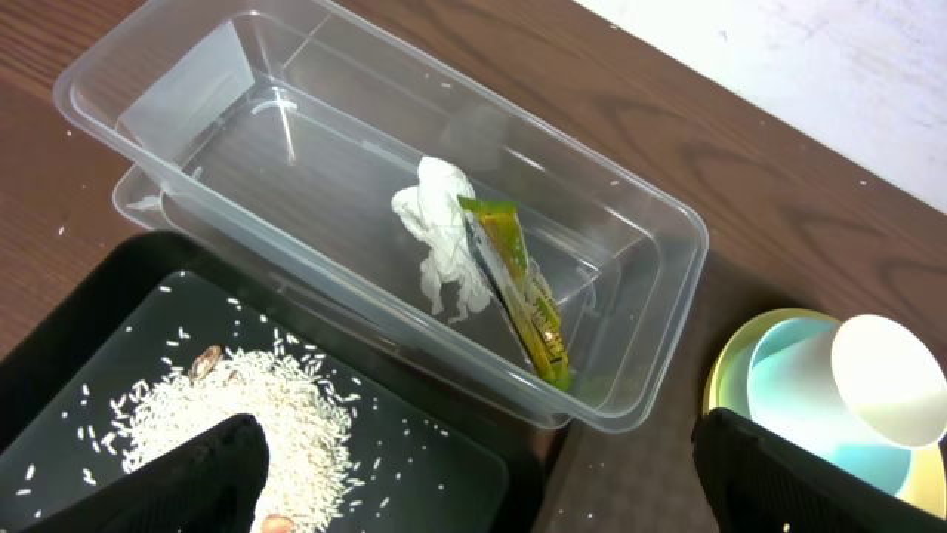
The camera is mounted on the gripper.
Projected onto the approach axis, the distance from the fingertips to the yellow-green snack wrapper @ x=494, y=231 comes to 21.5 cm.
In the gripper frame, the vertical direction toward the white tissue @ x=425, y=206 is down.
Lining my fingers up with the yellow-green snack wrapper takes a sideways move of 1.2 cm to the right.
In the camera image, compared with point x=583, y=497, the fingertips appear higher.
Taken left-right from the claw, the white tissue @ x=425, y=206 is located 3.3 cm to the left.
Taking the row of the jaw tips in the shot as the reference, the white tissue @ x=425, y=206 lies above it.
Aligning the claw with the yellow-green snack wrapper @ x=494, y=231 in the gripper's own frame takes 1.2 cm to the right and 4.3 cm down.
